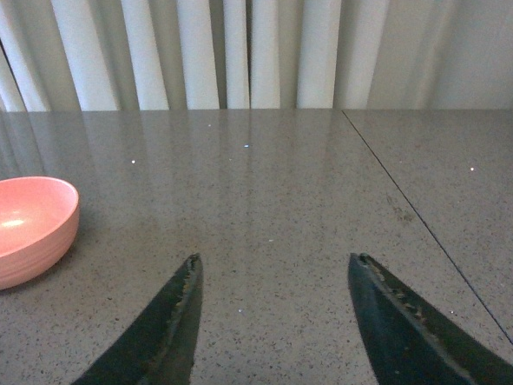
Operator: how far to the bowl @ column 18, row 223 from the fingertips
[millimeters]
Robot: 352
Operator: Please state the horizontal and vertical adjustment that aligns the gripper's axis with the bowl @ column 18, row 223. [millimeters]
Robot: left: 237 / down: 147
